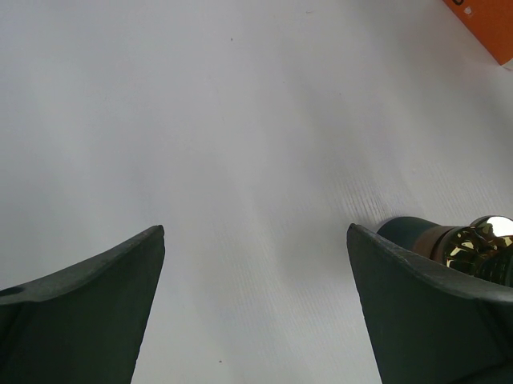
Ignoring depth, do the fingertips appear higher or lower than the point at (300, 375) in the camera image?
higher
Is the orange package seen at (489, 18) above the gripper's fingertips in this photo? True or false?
true
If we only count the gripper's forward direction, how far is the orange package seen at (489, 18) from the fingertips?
about 0.317 metres
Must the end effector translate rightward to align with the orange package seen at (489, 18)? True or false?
true
